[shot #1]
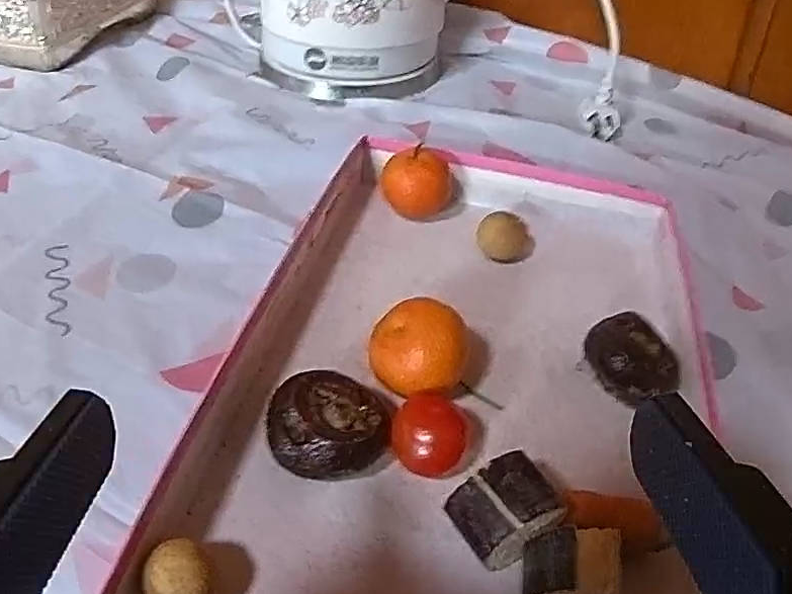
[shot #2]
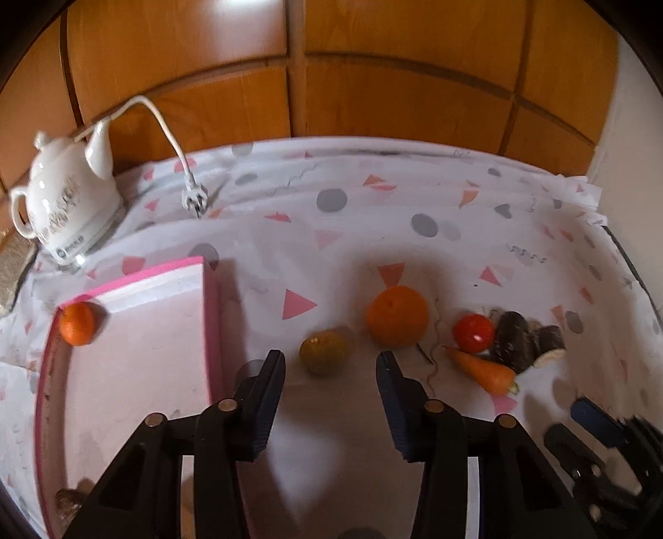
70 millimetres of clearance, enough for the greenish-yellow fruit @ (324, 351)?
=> Yes
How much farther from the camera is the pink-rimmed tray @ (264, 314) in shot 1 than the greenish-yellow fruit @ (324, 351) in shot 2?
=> 107 millimetres
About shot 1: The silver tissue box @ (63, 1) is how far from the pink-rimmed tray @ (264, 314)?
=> Approx. 395 millimetres
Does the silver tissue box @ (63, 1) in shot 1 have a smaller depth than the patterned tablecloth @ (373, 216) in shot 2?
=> No
